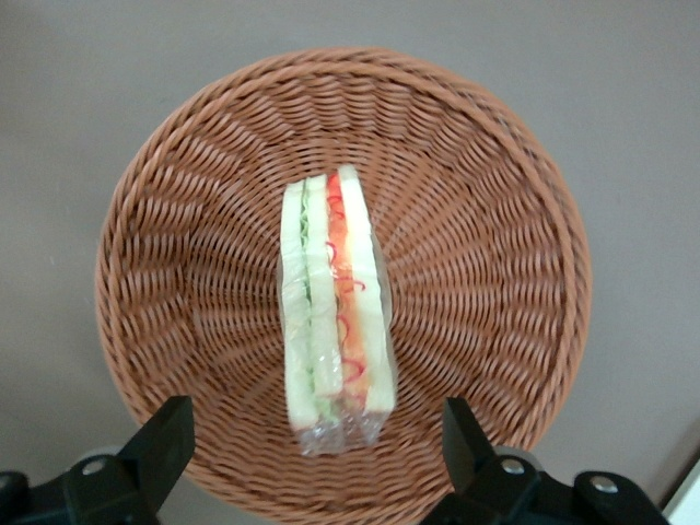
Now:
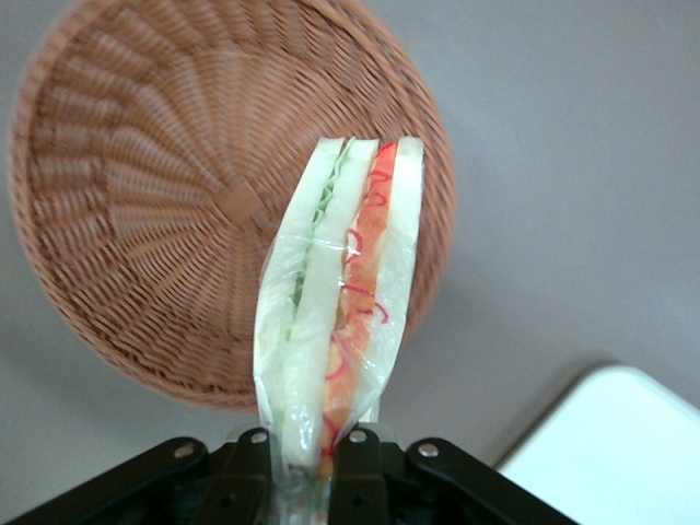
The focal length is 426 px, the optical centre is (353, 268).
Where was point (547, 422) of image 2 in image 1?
[683, 493]
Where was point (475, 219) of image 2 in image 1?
hidden
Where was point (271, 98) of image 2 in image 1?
[366, 184]
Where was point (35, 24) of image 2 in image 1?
[109, 133]
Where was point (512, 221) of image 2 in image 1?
[621, 282]
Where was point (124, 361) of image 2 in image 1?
[229, 488]
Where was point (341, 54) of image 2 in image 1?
[450, 136]
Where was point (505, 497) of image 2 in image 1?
on the gripper
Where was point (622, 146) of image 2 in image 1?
out of view
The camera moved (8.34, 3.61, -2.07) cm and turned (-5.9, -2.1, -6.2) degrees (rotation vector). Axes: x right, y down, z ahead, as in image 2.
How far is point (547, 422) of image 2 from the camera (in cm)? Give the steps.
Same point in image 1: (683, 493)
Lens distortion: small
Without the rotation = (683, 493) rotated by (5.9, 2.1, 6.2) degrees = (667, 479)
Shift in x = 667 - 547 = 120 px
Pixels from centre = 667 - 353 = 314 px
Depth = (focal length · move right - pixels from centre · move ahead) / shift = (426 · 8.34 - 314 · (-2.07)) / 120 = (3552.84 - (-649.98)) / 120 = 4202.82 / 120 = 35.0 cm
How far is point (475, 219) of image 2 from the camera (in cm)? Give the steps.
Same point in image 1: hidden, so can't triangulate
Depth by eye ≈ 31.8 cm
